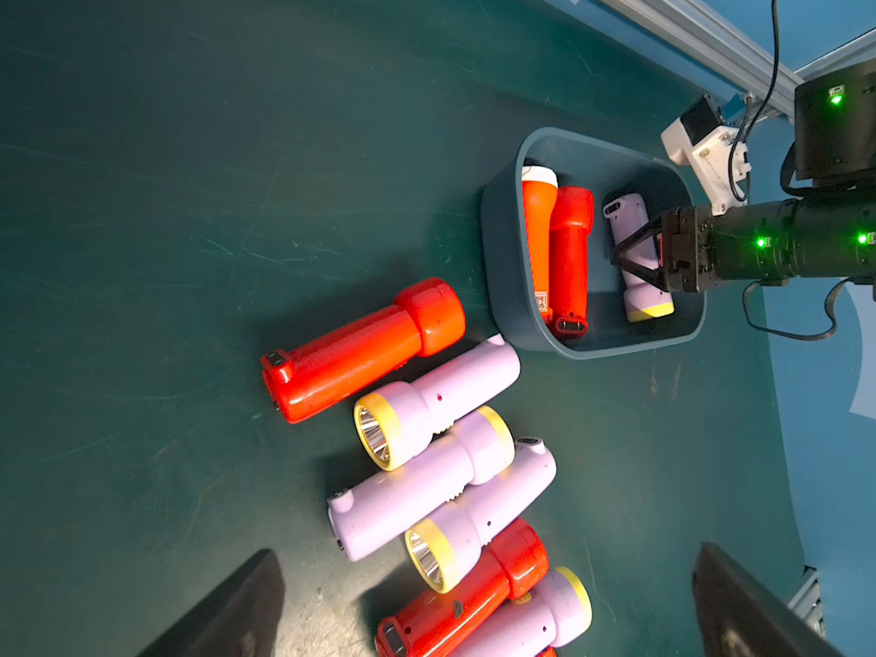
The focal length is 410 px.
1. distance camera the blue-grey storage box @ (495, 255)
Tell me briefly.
Around 0.320 m.
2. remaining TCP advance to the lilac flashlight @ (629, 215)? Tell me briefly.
0.354 m forward.
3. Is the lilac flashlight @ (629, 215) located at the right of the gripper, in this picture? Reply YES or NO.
YES.
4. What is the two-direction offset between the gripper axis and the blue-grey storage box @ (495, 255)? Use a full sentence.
Move the gripper 0.007 m to the right and 0.021 m down.
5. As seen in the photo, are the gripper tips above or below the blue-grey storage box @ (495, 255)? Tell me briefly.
In the photo, the gripper tips are below the blue-grey storage box @ (495, 255).
